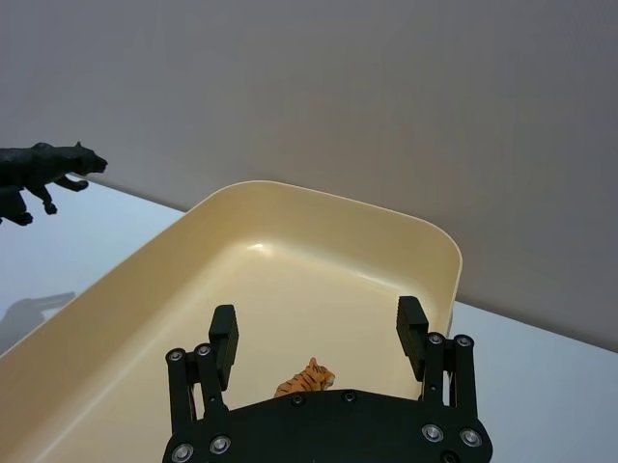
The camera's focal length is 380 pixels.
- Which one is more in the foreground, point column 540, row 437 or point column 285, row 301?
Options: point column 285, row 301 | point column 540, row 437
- point column 540, row 437
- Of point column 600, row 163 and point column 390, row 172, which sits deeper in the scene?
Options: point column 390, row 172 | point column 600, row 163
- point column 390, row 172
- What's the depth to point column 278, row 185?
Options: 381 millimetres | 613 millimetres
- 381 millimetres
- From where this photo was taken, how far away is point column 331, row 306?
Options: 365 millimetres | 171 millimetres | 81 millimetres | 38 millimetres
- 365 millimetres
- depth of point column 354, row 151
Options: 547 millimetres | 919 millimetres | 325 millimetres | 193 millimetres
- 325 millimetres
